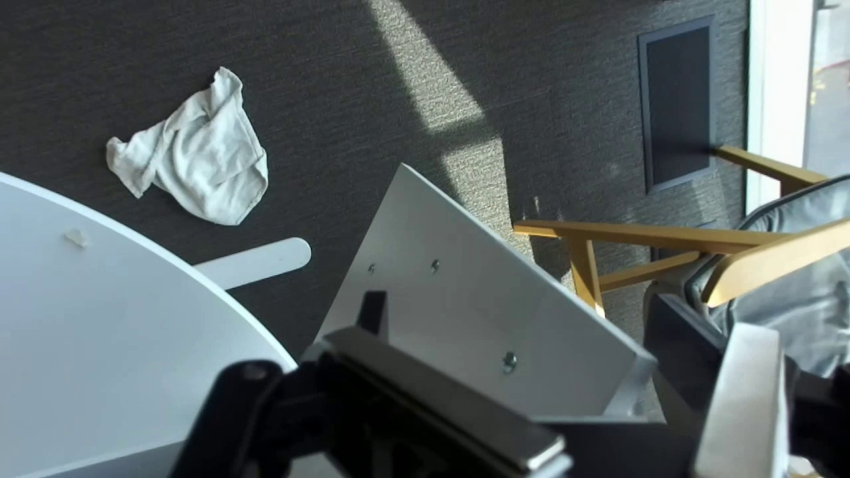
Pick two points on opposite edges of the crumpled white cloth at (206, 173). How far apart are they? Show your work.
Physical size ≈ 29.1 cm
Opposite edges: (169, 116), (239, 223)
Size in the image = √((239 - 169)² + (223 - 116)²) = 128 px
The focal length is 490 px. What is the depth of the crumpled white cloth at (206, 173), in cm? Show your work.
Depth = focal length · physical size / size in the image = 490 · 29.1 / 128 = 111.4 cm
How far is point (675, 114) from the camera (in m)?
1.56
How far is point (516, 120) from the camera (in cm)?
143.9
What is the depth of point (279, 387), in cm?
10.0
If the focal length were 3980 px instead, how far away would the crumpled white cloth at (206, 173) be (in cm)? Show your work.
Depth = focal length · physical size / size in the image = 3980 · 29.1 / 128 = 904.8 cm
